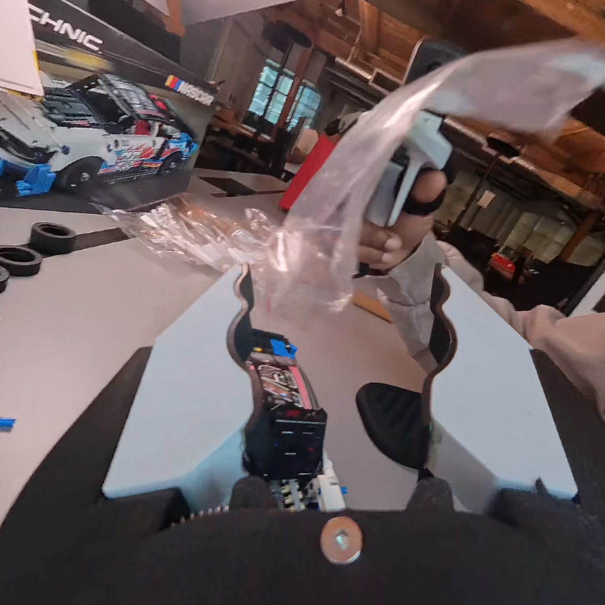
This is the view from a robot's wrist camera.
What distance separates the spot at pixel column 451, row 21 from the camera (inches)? Roughly 131.2 in.
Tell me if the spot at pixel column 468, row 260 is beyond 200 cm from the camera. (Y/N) Y.
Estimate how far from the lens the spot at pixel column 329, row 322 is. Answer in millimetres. Roughly 624 mm.
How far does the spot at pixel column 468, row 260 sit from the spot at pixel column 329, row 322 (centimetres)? Roughly 426.0 cm.
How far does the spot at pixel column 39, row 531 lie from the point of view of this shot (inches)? Roughly 2.4 in.
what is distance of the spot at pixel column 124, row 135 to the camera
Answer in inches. Roughly 22.5 in.
